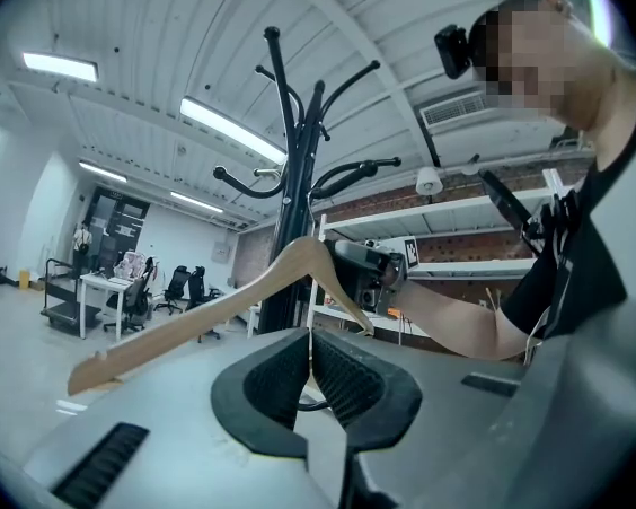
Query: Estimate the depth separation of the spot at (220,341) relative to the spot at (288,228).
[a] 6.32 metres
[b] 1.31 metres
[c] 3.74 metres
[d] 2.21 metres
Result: [d]
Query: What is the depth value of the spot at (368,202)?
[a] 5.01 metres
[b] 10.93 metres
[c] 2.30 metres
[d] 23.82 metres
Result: [c]
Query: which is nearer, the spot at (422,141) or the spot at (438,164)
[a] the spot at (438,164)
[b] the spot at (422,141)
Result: [b]
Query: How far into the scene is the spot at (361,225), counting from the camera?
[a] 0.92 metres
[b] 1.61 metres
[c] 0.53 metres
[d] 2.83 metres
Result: [b]
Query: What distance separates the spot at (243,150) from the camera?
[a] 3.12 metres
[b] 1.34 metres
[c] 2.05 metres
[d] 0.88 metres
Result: [c]
